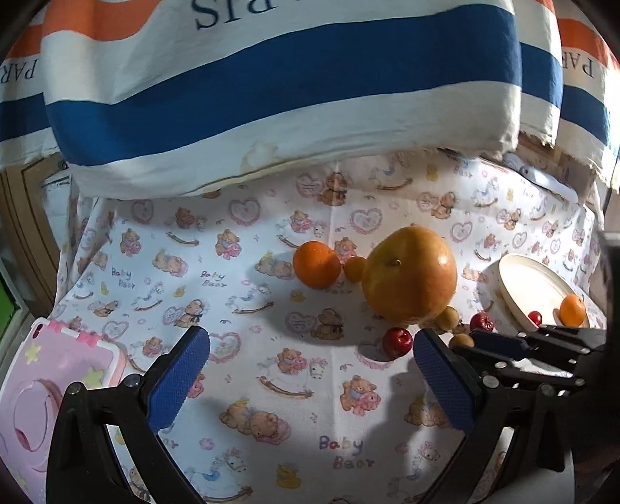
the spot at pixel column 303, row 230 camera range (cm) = 26.7
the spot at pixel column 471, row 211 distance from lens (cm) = 25.4
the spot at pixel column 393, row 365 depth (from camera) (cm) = 17.9
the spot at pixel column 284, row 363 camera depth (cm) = 17.9
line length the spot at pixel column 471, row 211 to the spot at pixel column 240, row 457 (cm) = 34.1
